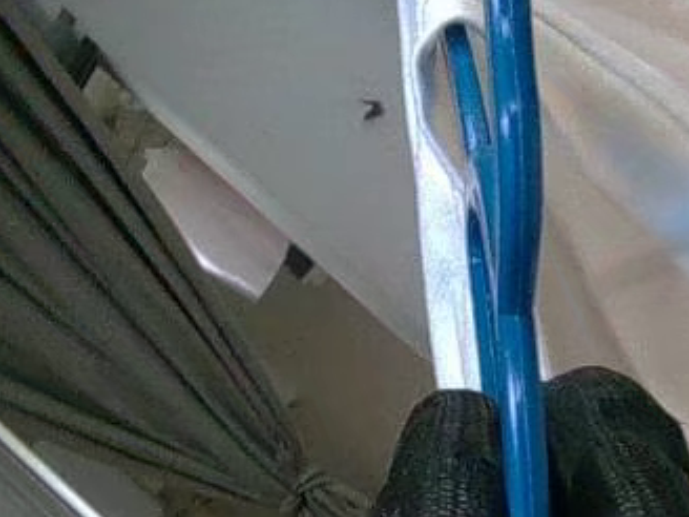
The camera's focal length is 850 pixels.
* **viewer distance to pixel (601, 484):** 6.8 cm
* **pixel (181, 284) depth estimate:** 142.7 cm
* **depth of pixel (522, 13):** 8.4 cm
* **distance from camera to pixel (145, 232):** 143.3 cm
